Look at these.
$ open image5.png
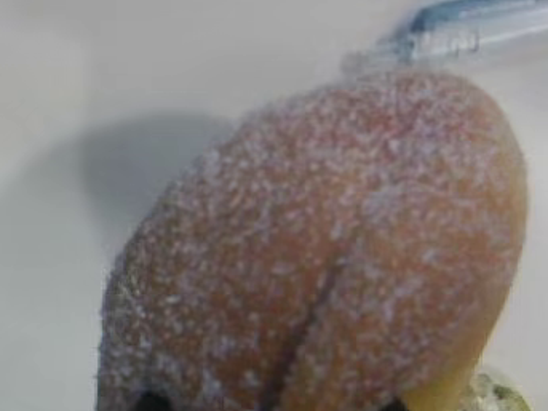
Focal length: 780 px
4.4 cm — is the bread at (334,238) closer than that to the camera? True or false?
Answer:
False.
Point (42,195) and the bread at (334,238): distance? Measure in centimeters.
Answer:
~13.3 cm.
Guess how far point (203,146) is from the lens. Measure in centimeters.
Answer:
~21.4 cm.
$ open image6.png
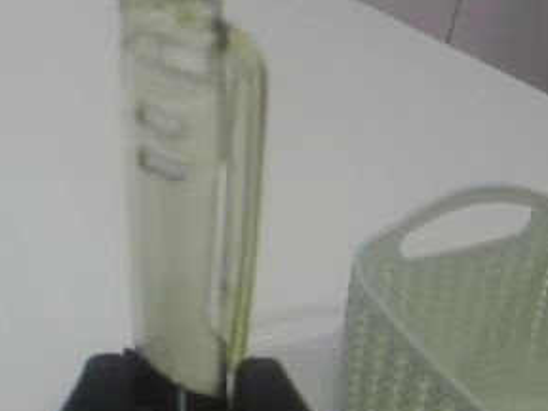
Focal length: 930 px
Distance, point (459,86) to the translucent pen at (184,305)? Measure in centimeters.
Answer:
~64.8 cm.
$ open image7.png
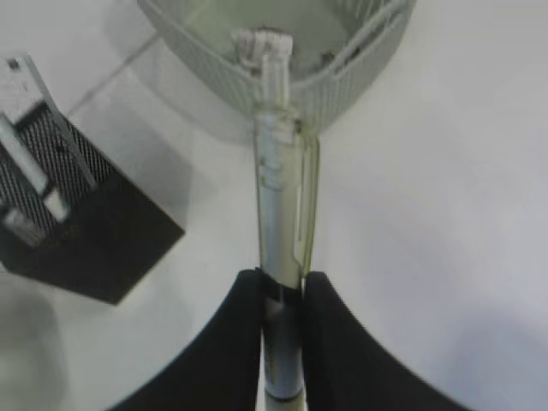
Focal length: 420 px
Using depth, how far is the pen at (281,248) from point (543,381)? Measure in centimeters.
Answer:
~24.1 cm.
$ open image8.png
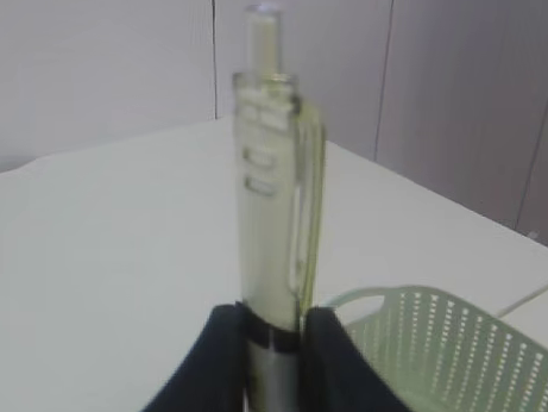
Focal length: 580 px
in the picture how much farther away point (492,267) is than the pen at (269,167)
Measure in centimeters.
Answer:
~52.8 cm.
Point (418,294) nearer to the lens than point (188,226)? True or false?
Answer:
True.
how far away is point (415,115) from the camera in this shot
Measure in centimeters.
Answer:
~128.0 cm.
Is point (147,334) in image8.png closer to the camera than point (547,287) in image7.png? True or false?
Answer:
False.
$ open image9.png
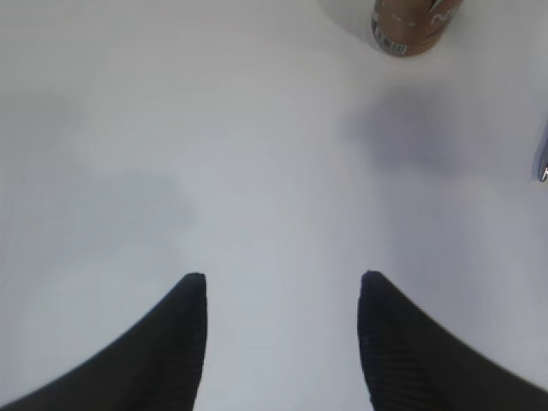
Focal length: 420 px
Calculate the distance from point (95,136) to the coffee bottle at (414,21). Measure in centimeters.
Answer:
~27.5 cm.
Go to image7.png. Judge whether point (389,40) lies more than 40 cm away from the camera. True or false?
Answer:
False.
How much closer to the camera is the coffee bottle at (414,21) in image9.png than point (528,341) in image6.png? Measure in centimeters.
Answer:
11.3 cm.
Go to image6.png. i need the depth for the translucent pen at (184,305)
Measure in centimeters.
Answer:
~10.3 cm.
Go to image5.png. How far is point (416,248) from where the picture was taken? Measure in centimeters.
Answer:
~10.3 cm.
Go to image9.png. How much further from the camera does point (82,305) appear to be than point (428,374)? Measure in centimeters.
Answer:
~28.5 cm.
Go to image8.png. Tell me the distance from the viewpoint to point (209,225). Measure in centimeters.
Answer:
~68.3 cm.
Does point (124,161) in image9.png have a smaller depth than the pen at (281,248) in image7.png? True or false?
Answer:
False.
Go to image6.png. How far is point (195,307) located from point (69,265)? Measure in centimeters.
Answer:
~35.4 cm.
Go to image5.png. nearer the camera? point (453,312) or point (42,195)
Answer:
Point (453,312).
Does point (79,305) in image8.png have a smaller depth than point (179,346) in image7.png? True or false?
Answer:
False.
